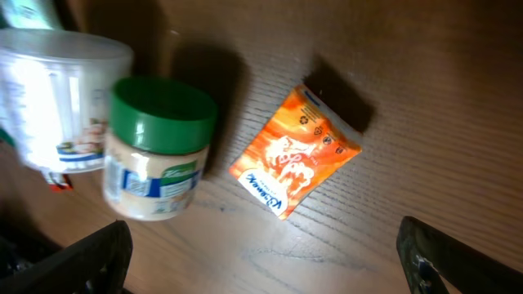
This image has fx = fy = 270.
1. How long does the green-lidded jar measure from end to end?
10 centimetres, roughly.
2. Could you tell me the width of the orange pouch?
I'd put it at 5 centimetres.
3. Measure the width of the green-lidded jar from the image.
Looks like 6 centimetres.
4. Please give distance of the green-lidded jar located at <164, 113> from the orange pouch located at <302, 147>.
About 8 centimetres apart.
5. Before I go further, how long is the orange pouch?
Approximately 7 centimetres.
